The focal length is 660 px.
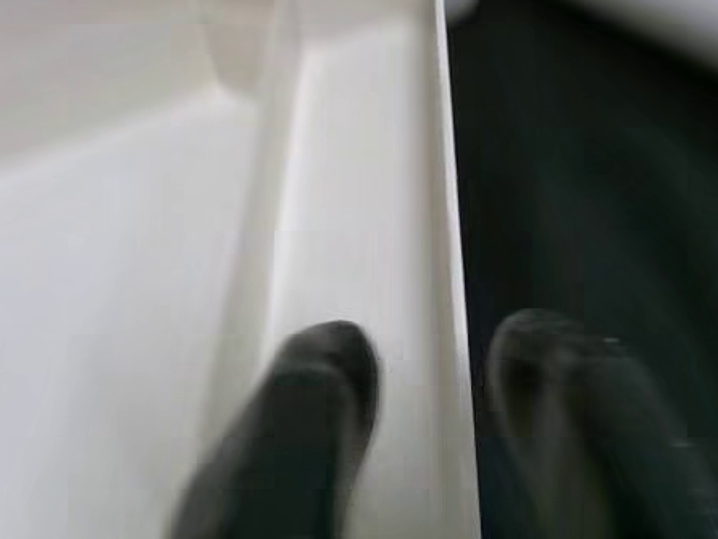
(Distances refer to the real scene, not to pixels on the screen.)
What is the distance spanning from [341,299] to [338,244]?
0.069 ft

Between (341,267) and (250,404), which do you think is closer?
(250,404)

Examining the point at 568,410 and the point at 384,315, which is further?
the point at 384,315

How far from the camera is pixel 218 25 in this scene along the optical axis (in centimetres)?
24.5

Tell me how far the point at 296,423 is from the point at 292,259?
0.125m

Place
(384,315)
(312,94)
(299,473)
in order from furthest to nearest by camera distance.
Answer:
(312,94)
(384,315)
(299,473)

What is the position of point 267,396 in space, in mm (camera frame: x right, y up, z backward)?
(-10, -14, -74)

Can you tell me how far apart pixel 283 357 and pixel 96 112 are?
203 mm

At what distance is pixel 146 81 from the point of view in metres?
0.253

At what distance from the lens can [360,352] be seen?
95 mm

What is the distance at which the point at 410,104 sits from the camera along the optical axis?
0.216 m

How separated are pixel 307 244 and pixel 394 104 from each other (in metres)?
0.058

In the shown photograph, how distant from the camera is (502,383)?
89 mm

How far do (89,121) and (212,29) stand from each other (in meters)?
0.058

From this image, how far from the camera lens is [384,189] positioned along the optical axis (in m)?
0.200

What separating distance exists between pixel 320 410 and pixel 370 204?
0.132 metres

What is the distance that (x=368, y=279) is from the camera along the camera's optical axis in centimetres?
17.9

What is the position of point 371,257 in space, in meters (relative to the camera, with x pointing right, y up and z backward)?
(0.004, 0.003, -0.185)

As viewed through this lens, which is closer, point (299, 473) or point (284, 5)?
point (299, 473)

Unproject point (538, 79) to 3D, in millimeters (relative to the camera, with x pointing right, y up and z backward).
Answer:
(62, 66, -230)

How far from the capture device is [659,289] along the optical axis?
0.548ft

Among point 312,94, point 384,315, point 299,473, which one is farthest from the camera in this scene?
point 312,94

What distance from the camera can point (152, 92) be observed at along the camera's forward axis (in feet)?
0.835
